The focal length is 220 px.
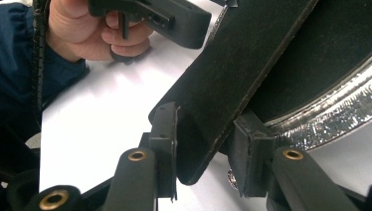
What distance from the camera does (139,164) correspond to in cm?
6.2

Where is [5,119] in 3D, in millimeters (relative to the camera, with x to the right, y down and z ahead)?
(-243, 19, 285)

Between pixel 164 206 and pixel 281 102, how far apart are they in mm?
89

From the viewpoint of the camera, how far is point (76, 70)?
0.266 meters

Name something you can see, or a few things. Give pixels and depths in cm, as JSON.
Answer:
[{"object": "black strut", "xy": [251, 52], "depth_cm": 8.6}]

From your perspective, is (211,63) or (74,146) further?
(74,146)

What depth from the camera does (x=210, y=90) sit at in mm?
94

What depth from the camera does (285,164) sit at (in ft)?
0.199

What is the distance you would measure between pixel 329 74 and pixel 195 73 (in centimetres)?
5.4

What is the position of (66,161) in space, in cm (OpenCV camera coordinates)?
(-10.7, 5.0, 19.0)

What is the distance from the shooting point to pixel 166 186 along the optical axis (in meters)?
0.071

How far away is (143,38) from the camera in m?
0.216

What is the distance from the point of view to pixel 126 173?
0.059m

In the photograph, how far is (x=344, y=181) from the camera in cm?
9.8

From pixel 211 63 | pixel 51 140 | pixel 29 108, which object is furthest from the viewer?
pixel 29 108

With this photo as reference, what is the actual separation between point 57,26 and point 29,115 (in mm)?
184

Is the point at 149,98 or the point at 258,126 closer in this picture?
the point at 258,126

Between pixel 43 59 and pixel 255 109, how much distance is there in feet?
0.801
